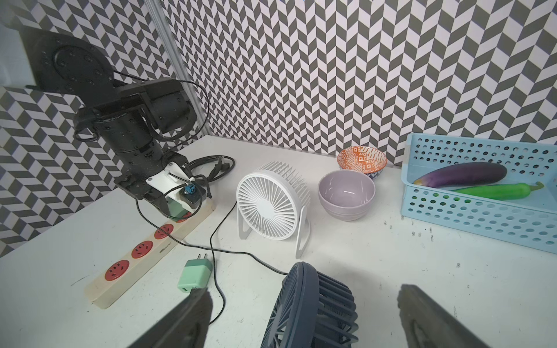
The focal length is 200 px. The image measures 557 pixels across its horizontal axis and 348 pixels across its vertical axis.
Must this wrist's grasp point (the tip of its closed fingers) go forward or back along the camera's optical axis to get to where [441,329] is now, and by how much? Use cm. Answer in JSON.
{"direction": "back", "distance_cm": 3.6}

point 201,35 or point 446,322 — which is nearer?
point 446,322

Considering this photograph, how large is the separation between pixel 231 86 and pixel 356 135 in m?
0.44

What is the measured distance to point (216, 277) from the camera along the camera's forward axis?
345 millimetres

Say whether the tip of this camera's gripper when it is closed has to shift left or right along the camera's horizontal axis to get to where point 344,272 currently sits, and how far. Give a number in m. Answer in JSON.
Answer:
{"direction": "right", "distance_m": 0.089}

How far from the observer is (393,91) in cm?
44.6

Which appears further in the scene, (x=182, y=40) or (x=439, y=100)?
(x=182, y=40)

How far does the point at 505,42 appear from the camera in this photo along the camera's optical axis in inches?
12.94

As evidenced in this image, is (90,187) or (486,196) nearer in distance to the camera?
(486,196)

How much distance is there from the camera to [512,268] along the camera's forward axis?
30.1 centimetres

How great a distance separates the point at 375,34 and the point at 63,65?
50.0 centimetres

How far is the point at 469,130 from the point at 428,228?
9.00 inches

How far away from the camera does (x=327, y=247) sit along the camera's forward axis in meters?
0.36

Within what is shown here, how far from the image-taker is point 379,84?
45.2 centimetres

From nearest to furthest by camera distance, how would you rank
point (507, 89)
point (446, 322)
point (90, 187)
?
point (446, 322)
point (507, 89)
point (90, 187)

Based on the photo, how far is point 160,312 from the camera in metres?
0.31

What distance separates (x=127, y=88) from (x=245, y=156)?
392 millimetres

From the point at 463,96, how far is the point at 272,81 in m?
0.45

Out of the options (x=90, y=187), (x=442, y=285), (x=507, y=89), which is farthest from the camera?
(x=90, y=187)

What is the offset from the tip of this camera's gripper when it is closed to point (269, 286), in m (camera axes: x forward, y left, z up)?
(0.228, 0.037, -0.113)

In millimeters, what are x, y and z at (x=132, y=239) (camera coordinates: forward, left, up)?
(432, 356, -121)

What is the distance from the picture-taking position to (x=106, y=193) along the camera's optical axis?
0.62 metres

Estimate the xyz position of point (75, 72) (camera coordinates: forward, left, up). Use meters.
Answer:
(0.230, 0.256, 0.120)

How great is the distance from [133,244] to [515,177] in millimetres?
836

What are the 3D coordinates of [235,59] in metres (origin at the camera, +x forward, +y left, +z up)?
(0.590, 0.168, 0.347)

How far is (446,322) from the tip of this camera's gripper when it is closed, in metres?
0.06

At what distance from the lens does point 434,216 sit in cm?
36.0
